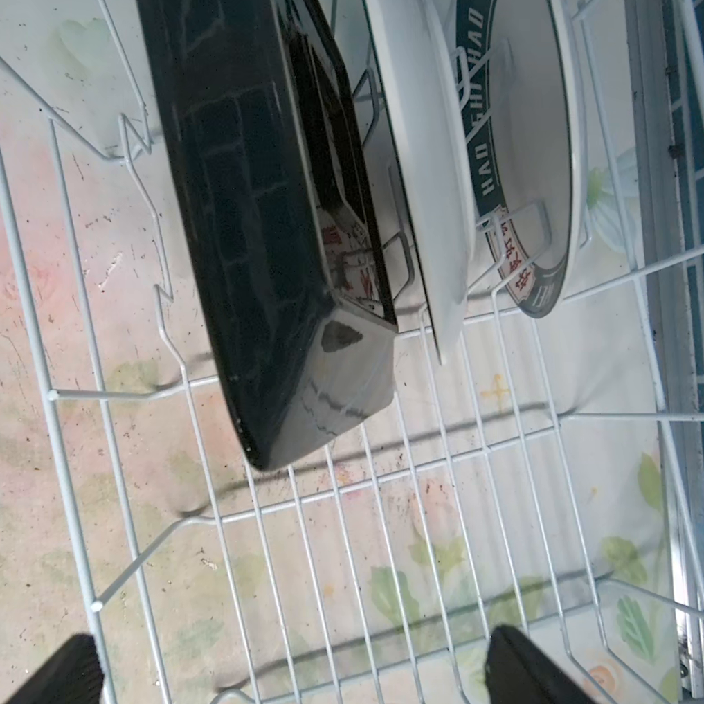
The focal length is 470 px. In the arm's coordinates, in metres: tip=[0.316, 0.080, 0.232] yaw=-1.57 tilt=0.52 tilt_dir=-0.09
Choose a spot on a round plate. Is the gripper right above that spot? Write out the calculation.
Round plate: at (411, 49)
Where the gripper would land: (262, 486)
Gap right in the picture ≈ 0.043 m
Gap up in the picture ≈ 0.153 m
Picture right, in the arm's axes = (cos(yaw), sin(yaw)) = (cos(-1.57), sin(-1.57)) = (0.001, -1.000)
Picture up, in the arm's axes = (-sin(yaw), cos(yaw)) = (1.000, 0.001)
Move = gap right · picture right + gap up · picture up = 0.043 · (0.001, -1.000) + 0.153 · (1.000, 0.001) = (0.153, -0.043) m
Target = tip + move = (0.316, 0.080) + (0.153, -0.043) = (0.469, 0.037) m
Length of the move = √(0.153² + (-0.043)²) = 0.159 m
Lined up (within 0.02 m)? 0.159 ≥ 0.02, so no
